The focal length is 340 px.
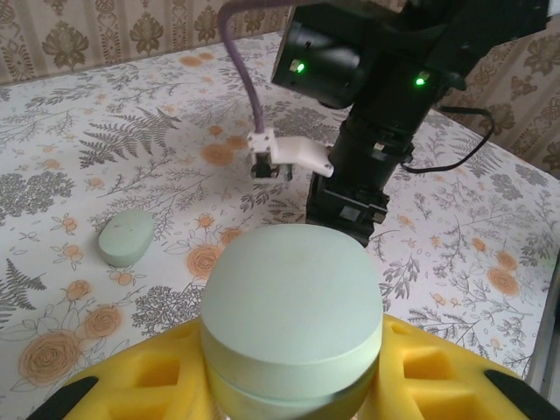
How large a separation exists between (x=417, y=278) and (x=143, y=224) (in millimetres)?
306

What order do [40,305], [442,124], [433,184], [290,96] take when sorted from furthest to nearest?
[442,124] → [290,96] → [433,184] → [40,305]

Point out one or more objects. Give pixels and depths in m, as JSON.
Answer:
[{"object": "pale green charging case", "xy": [290, 297], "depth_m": 0.068}]

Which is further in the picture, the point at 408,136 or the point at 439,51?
the point at 408,136

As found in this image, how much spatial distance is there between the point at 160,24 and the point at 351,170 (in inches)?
21.24

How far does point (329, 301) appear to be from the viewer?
0.07 metres

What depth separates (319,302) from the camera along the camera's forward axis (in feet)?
0.22

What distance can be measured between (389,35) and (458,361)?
214mm

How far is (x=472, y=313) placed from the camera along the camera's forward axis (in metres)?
0.38

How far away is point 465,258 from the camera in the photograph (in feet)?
1.42

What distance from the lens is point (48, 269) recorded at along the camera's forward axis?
1.006 feet

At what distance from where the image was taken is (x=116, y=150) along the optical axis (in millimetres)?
428

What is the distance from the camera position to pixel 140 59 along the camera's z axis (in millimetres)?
590

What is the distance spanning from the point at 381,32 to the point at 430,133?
1.543 ft

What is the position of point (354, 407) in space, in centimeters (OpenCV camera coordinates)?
(1.4, 3.9, 6.7)

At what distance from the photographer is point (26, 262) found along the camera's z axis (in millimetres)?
307

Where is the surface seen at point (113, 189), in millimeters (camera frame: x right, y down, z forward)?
(-193, -24, 385)
